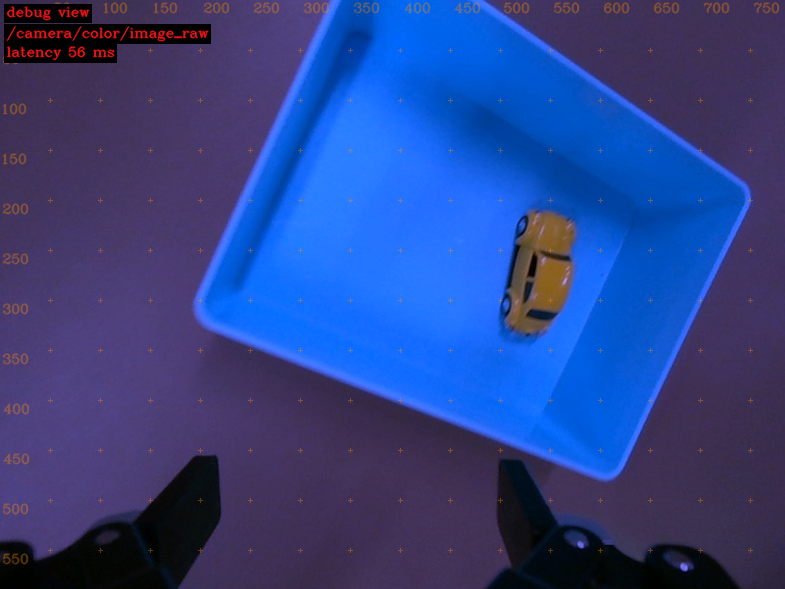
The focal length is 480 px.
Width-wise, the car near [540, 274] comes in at 0.050 metres.
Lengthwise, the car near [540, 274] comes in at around 0.106 metres.
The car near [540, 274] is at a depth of 0.386 metres.
